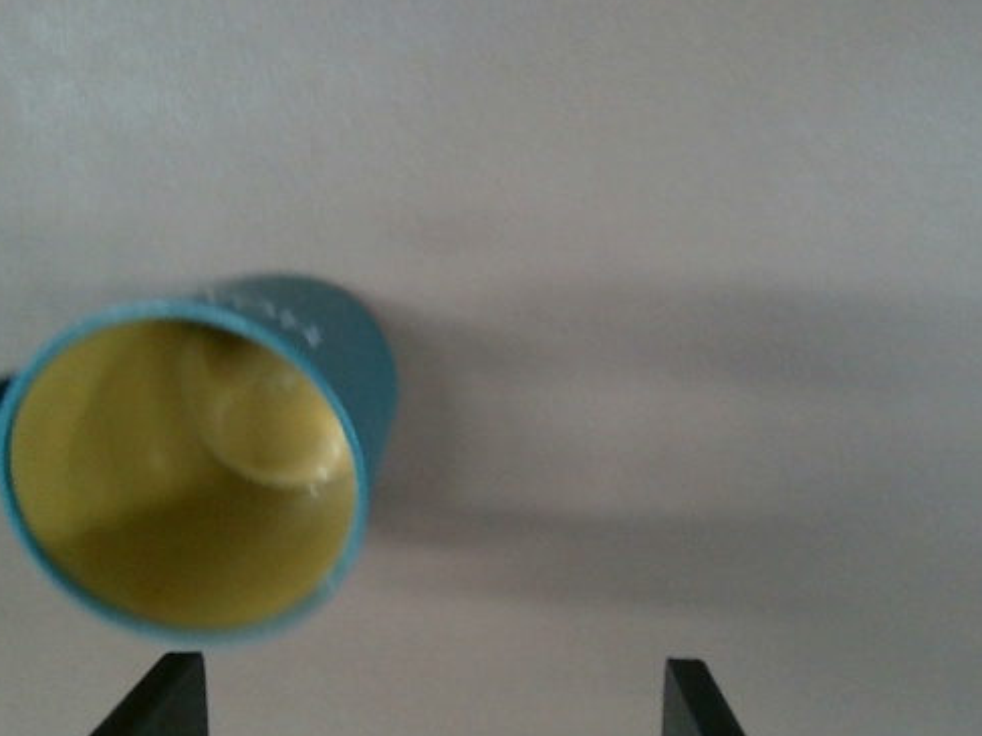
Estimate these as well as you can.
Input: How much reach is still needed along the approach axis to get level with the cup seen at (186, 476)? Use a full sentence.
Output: The axial distance from the jaws to the cup seen at (186, 476) is 3.6 in.
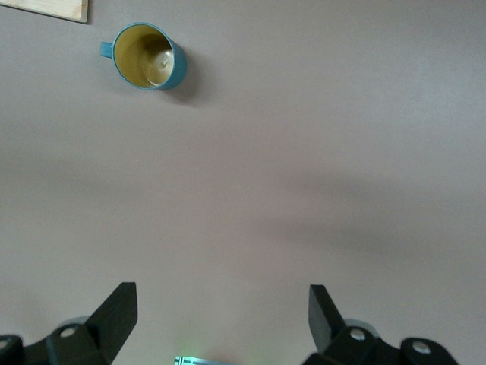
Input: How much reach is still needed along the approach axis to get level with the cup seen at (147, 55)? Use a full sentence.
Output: The axial distance from the jaws to the cup seen at (147, 55) is 13.2 in.
